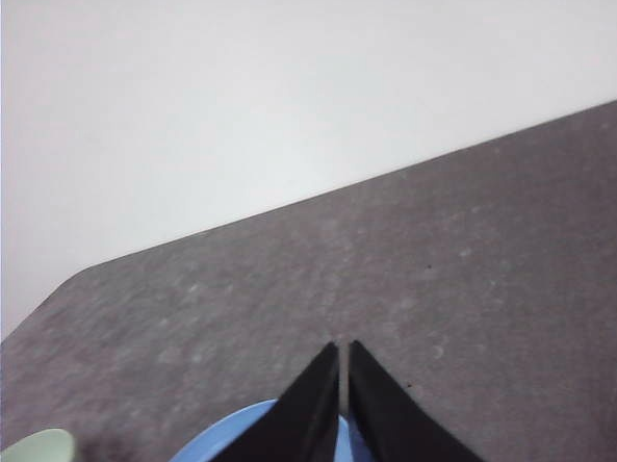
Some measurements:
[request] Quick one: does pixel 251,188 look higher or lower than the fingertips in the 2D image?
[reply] higher
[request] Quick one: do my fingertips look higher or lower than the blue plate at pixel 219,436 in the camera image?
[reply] higher
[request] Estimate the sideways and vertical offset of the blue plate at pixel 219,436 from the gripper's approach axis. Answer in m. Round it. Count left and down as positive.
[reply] [0.10, 0.22]
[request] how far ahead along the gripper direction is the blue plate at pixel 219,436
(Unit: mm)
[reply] 207
